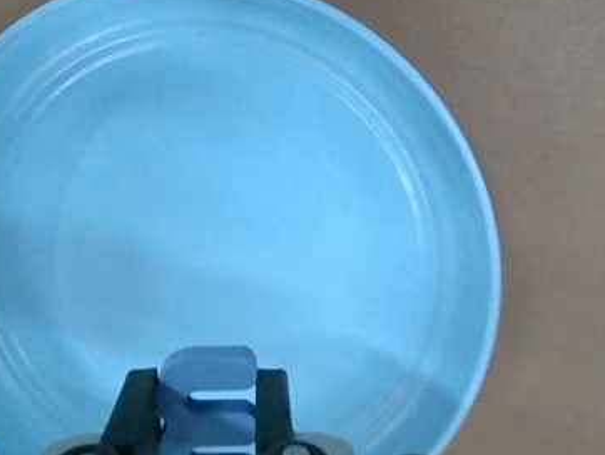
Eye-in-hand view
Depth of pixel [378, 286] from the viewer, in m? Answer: 0.227 metres
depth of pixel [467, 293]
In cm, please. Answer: 21.2 centimetres
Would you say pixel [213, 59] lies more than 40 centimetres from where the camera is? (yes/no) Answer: no
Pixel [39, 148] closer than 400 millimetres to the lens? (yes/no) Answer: yes
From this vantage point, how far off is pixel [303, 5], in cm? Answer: 19.0 centimetres
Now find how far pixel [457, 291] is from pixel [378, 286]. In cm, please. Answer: 2.6 centimetres
